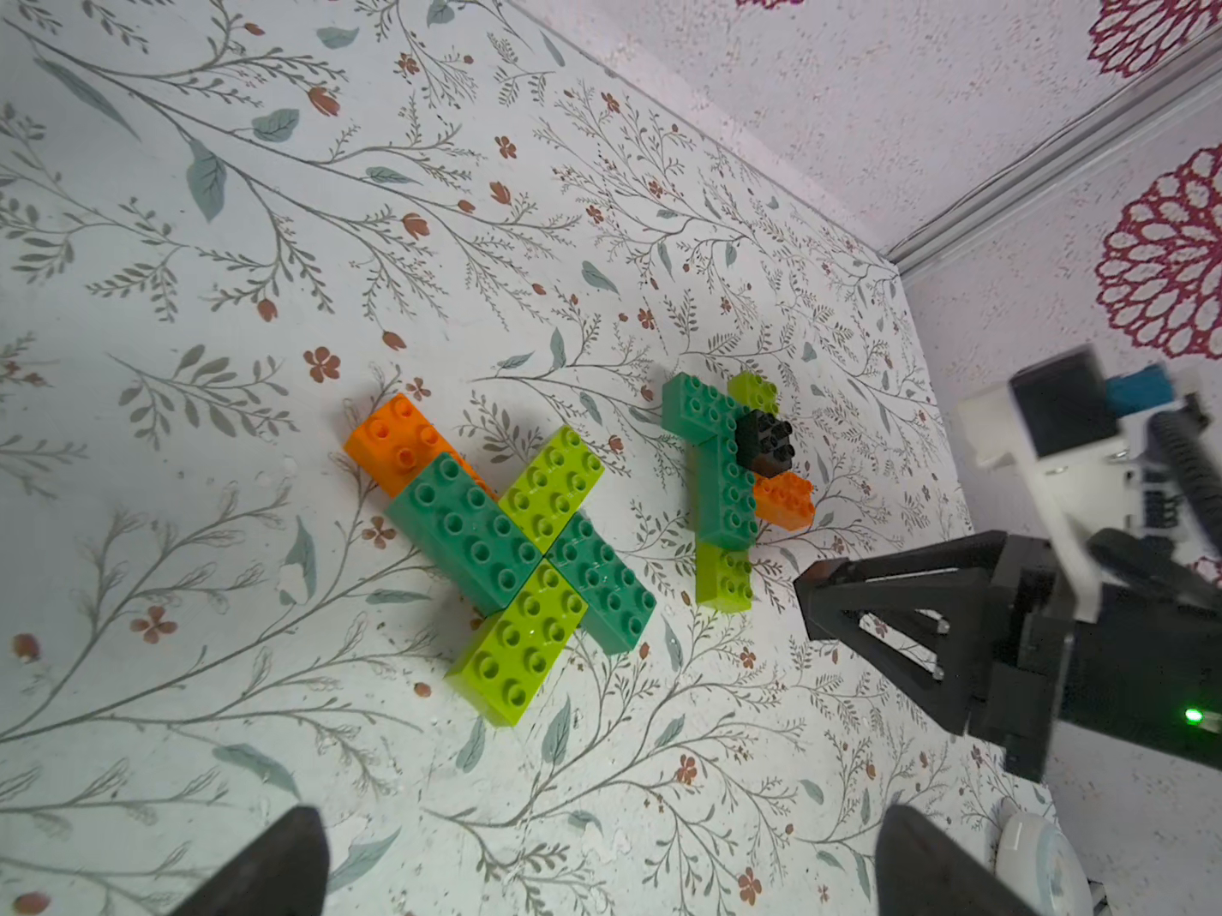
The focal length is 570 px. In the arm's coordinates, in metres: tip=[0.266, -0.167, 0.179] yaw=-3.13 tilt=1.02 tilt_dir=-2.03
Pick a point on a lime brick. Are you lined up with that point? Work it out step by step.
Lime brick: pixel (515, 651)
Going straight down, the gripper lands at: (345, 794)
Error right in the image ≈ 0.051 m
Error up in the image ≈ 0.051 m
Image right, in the arm's axes = (cos(yaw), sin(yaw)) = (cos(-3.13), sin(-3.13)) = (-1.000, -0.012)
Image up, in the arm's axes = (-sin(yaw), cos(yaw)) = (0.012, -1.000)
Move = error right · image right + error up · image up = 0.051 · (-1.000, -0.012) + 0.051 · (0.012, -1.000) = (-0.050, -0.052) m
Target = tip + move = (0.266, -0.167) + (-0.050, -0.052) = (0.216, -0.219) m
Length of the move = √((-0.050)² + (-0.052)²) = 0.072 m
Lined up (within 0.02 m)? 0.072 ≥ 0.02, so no
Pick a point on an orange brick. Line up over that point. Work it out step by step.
Orange brick: pixel (783, 494)
Going straight down, the gripper lands at: (345, 794)
Error right in the image ≈ 0.249 m
Error up in the image ≈ 0.170 m
Image right, in the arm's axes = (cos(yaw), sin(yaw)) = (cos(-3.13), sin(-3.13)) = (-1.000, -0.012)
Image up, in the arm's axes = (-sin(yaw), cos(yaw)) = (0.012, -1.000)
Move = error right · image right + error up · image up = 0.249 · (-1.000, -0.012) + 0.170 · (0.012, -1.000) = (-0.247, -0.173) m
Target = tip + move = (0.266, -0.167) + (-0.247, -0.173) = (0.019, -0.340) m
Length of the move = √((-0.247)² + (-0.173)²) = 0.302 m
Lined up before the move (within 0.02 m)? 0.302 ≥ 0.02, so no
